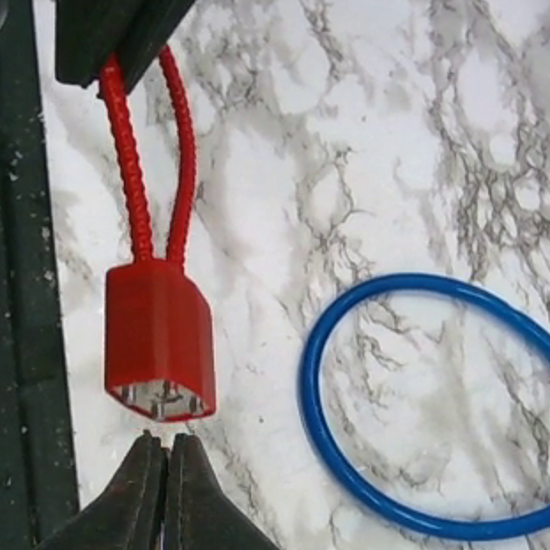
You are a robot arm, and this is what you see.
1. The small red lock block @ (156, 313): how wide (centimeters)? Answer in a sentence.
The span of the small red lock block @ (156, 313) from edge to edge is 2.4 cm.
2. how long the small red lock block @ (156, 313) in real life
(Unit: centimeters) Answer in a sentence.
At full length, the small red lock block @ (156, 313) measures close to 3.9 cm.
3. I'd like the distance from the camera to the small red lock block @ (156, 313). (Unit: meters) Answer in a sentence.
Relative to the camera, the small red lock block @ (156, 313) sits at a depth of 0.151 m.
